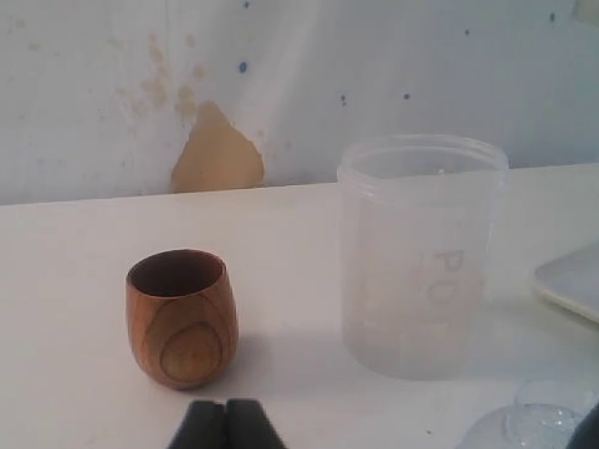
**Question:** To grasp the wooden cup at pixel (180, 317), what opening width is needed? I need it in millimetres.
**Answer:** 71 millimetres

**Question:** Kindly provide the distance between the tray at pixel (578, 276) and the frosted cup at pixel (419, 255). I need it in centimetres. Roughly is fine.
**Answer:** 21 centimetres

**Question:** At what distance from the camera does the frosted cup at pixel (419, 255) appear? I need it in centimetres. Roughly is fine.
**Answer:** 36 centimetres

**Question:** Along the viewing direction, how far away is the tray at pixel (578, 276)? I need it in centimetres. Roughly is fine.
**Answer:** 48 centimetres

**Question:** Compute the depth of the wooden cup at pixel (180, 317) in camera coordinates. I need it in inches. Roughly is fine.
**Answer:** 15 inches

